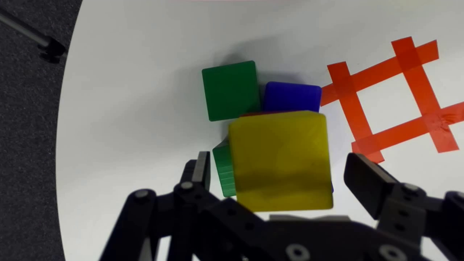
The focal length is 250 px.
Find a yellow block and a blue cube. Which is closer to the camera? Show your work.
Yellow block: pixel (279, 144), depth ≈ 12.7 cm
Blue cube: pixel (287, 96), depth ≈ 22.0 cm
Depths: 12.7 < 22.0
Closer to the camera: yellow block
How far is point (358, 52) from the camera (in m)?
0.252
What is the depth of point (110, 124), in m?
0.306
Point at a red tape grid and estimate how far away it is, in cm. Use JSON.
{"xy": [413, 56], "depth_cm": 24.5}
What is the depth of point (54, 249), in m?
1.245
